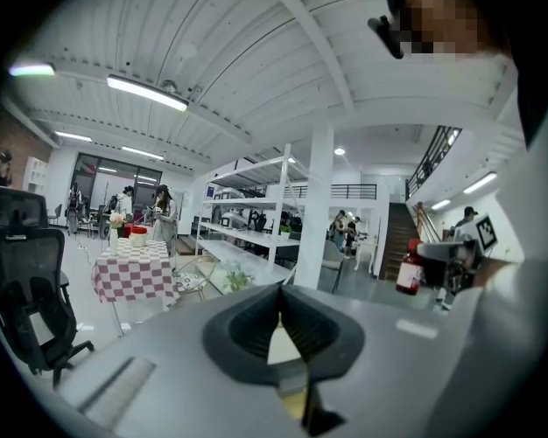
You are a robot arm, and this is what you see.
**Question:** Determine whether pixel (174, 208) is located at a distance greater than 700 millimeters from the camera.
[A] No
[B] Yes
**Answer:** [B] Yes

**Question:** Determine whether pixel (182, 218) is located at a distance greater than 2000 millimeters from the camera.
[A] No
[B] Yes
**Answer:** [B] Yes

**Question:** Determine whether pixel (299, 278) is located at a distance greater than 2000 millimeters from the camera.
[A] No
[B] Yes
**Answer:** [A] No

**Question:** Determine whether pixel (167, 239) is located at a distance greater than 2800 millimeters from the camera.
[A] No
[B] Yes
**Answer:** [A] No

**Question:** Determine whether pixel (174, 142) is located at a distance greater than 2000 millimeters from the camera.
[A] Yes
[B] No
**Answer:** [A] Yes

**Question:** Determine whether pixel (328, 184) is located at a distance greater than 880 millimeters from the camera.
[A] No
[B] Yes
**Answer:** [B] Yes

